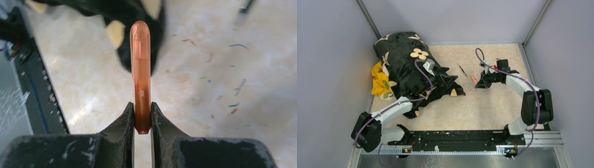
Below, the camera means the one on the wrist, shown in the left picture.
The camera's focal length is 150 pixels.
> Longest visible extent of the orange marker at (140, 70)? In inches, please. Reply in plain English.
Somewhere around 3.5 inches.
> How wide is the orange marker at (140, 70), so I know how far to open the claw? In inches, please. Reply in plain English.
It measures about 0.5 inches.
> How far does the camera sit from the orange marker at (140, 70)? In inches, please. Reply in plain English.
It's 4.1 inches away.
